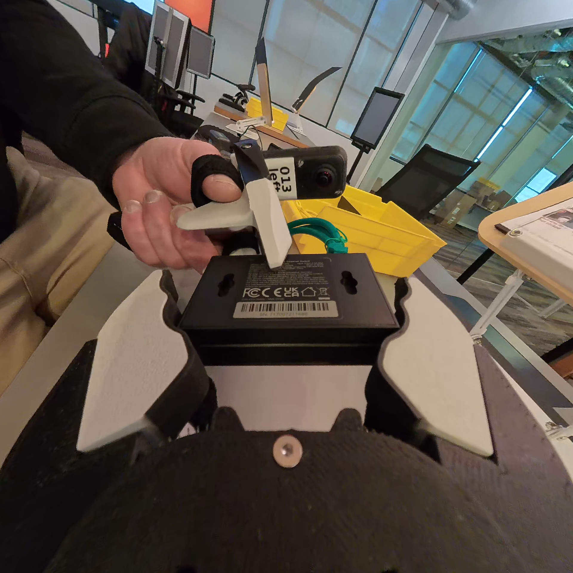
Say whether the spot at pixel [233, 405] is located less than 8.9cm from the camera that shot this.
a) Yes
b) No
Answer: b
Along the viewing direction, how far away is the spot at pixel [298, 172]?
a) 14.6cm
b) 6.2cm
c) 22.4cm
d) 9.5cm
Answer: c
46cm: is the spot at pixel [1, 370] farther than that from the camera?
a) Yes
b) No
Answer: b
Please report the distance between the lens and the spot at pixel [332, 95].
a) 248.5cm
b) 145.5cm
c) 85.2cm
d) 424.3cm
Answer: d
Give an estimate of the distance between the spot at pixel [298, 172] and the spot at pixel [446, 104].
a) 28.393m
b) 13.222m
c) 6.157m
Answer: c
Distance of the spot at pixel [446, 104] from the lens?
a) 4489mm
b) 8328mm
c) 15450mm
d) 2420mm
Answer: a
